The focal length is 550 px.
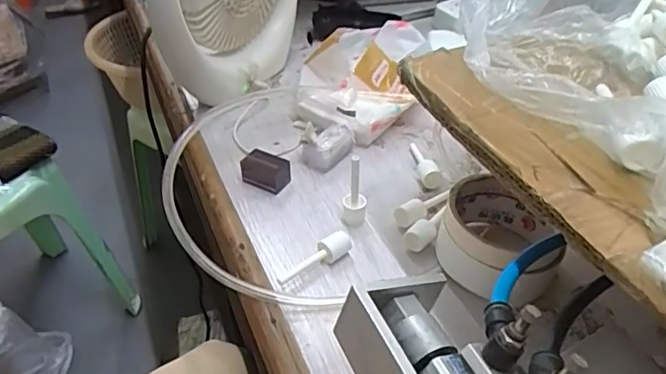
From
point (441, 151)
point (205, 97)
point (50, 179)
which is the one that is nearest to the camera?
point (441, 151)

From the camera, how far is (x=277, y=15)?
0.627 meters

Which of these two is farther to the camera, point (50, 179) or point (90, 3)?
point (90, 3)

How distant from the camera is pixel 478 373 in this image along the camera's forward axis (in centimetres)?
24.2

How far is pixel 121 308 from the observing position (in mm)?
1304

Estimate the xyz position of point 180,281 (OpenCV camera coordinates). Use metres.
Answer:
(-0.398, 0.247, 1.430)

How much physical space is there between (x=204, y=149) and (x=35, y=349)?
17.15 inches

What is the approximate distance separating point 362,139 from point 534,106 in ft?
0.853

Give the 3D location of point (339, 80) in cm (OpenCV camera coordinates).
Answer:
(0.6, -10.9, 56.0)

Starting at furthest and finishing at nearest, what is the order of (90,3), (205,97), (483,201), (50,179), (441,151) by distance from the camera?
(90,3), (50,179), (205,97), (441,151), (483,201)

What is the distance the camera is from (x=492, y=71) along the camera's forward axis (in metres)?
0.308

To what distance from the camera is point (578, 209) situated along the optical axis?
25.6cm

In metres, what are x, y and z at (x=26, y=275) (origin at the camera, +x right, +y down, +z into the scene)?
(-0.780, 0.226, 1.391)

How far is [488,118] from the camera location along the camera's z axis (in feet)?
1.065

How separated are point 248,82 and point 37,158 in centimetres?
61.0

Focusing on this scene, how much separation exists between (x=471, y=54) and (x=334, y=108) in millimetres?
217

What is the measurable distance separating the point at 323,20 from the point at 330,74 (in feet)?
0.585

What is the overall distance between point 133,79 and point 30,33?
121.3 cm

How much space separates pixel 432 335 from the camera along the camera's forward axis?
0.912ft

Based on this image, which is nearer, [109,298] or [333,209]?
[333,209]

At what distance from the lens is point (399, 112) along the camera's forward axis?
54.5 centimetres

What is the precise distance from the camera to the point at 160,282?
1445 millimetres

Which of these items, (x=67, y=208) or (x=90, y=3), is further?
(x=90, y=3)
